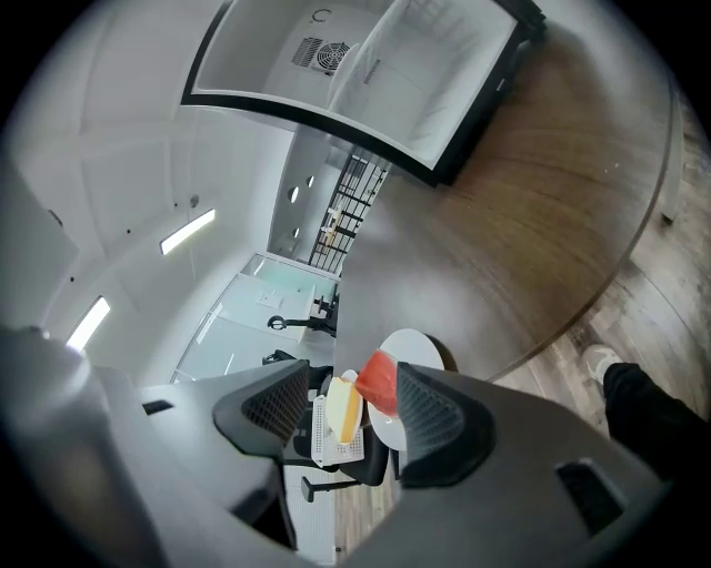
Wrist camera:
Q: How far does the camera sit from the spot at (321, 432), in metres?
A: about 0.772 m
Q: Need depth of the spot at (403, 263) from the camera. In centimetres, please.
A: about 31.9 cm
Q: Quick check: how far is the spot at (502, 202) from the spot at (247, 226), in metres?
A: about 4.506 m
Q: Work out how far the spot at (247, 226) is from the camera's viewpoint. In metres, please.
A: about 3.497 m
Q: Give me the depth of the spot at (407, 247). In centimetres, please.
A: about 32.1 cm
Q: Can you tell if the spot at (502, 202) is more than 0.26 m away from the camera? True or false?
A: false
